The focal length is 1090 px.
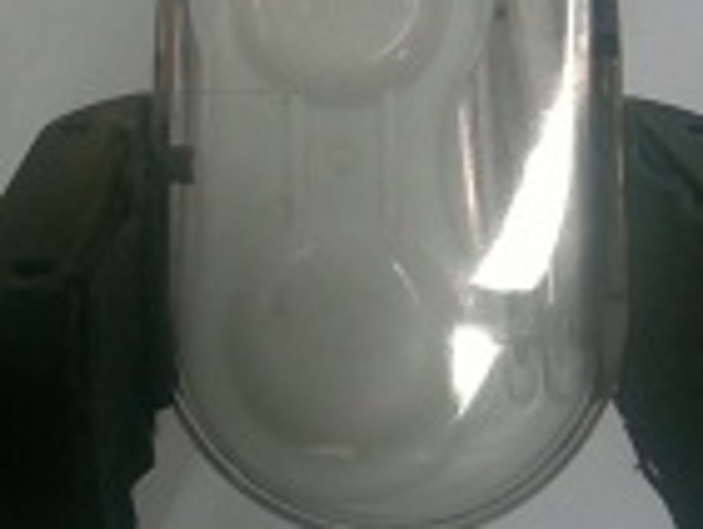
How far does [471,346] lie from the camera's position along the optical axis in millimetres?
80

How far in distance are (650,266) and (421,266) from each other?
0.022 m

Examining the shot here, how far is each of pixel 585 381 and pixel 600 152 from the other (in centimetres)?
1.8

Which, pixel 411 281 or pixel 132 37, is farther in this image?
pixel 132 37

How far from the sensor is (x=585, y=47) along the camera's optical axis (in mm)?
85

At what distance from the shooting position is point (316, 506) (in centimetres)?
7.8

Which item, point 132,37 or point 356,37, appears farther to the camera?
point 132,37

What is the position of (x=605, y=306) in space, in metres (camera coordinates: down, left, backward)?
(0.003, -0.020, -0.086)

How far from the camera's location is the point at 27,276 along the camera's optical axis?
73mm

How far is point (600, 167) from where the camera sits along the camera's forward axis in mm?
86

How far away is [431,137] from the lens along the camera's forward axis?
80 millimetres

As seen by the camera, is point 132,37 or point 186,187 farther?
point 132,37

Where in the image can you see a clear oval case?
(381, 162)

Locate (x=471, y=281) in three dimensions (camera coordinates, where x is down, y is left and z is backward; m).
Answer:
(0.001, -0.009, -0.080)

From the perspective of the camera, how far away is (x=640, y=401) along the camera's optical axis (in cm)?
9.2

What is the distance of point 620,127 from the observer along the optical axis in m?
0.090

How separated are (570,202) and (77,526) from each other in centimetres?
4.3
